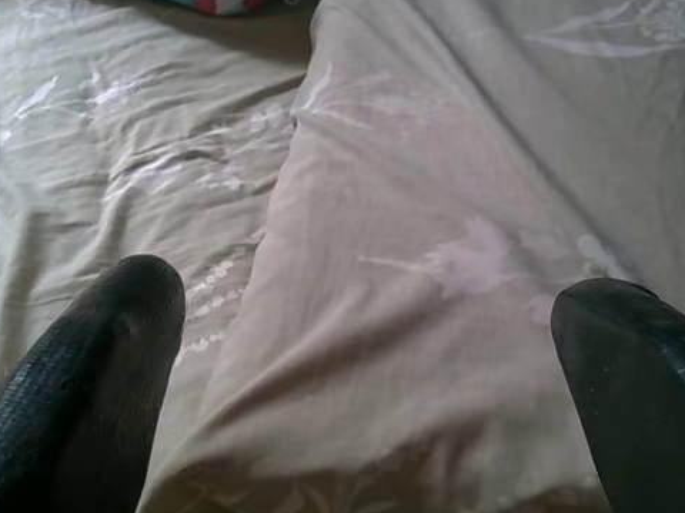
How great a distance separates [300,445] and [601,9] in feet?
1.38

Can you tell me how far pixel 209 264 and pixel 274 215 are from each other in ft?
0.39

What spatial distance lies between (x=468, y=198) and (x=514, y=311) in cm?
9.2

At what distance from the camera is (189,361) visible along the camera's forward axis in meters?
0.47

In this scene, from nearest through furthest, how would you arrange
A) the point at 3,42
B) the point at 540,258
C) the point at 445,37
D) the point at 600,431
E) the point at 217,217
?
the point at 600,431 → the point at 540,258 → the point at 445,37 → the point at 217,217 → the point at 3,42

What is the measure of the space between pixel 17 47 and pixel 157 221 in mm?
385

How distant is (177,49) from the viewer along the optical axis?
0.70 meters

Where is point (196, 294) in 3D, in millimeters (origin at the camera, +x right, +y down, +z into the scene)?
(-133, 34, 514)

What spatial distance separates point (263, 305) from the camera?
385mm

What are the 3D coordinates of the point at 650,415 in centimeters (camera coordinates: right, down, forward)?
(4.0, 2.1, 7.4)

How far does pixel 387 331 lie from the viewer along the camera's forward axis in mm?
348

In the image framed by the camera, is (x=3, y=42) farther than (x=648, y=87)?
Yes

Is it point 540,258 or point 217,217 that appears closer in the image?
point 540,258

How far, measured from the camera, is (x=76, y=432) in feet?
0.20

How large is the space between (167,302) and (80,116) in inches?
25.90

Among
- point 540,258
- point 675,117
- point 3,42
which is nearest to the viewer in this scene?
point 540,258

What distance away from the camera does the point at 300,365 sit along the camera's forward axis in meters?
0.34

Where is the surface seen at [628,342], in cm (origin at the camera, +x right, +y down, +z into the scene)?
(3.9, 1.2, 7.9)

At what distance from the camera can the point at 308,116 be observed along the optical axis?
49.8 cm

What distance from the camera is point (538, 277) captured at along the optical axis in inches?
13.64

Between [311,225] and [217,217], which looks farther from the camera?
[217,217]

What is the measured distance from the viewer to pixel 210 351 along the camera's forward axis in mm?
476

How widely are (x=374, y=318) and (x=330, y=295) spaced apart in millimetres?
36
